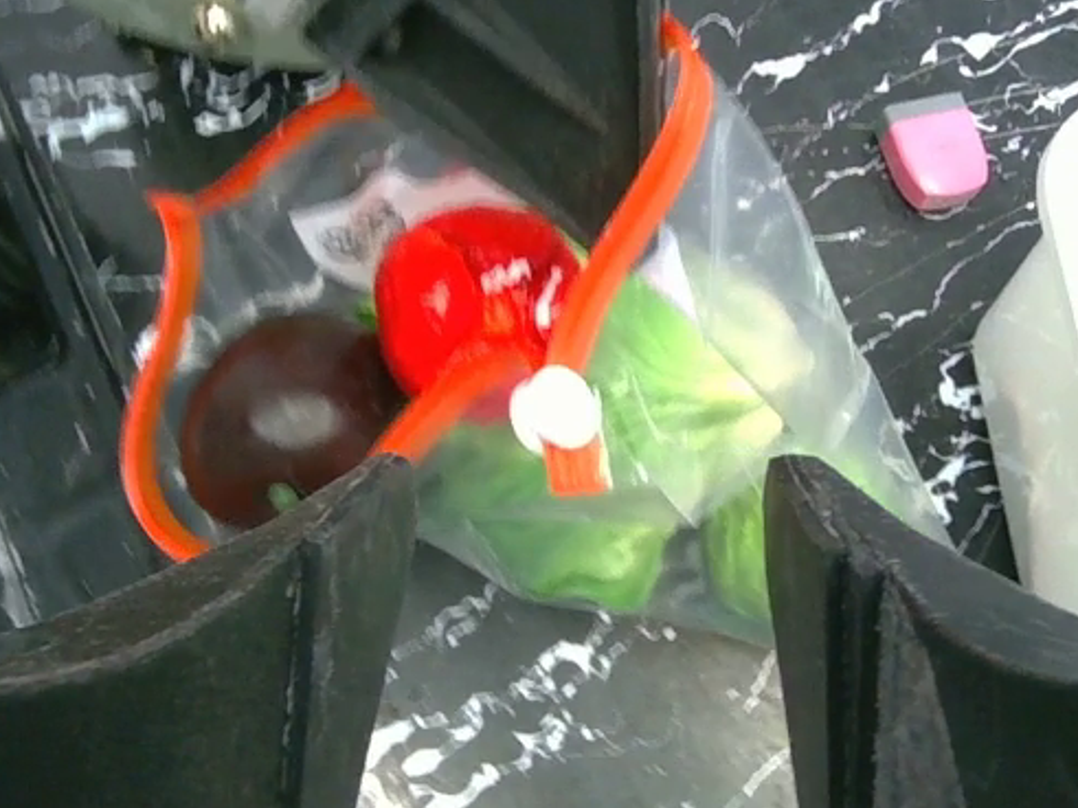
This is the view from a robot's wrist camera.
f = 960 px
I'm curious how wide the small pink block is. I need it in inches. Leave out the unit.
1.8

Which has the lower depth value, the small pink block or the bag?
bag

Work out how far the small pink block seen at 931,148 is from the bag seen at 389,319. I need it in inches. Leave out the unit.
12.0

